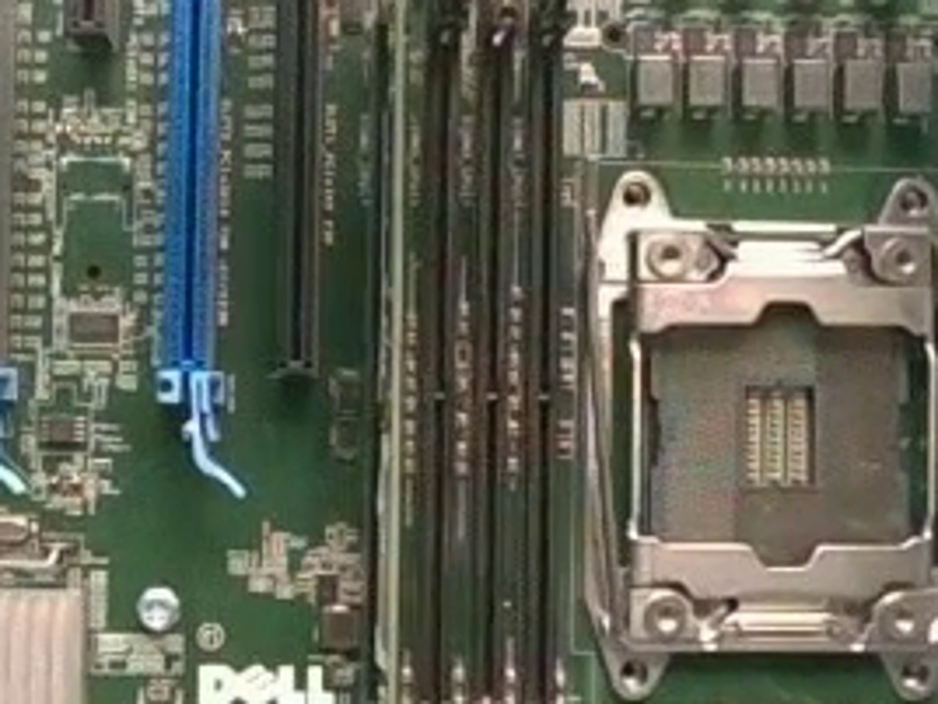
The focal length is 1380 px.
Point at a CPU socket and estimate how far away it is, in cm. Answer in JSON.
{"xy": [764, 422], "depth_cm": 27.3}
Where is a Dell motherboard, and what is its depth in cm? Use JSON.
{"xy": [106, 204], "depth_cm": 27.4}
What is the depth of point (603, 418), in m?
0.27
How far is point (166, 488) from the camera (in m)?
0.27
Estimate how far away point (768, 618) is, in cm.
26.9
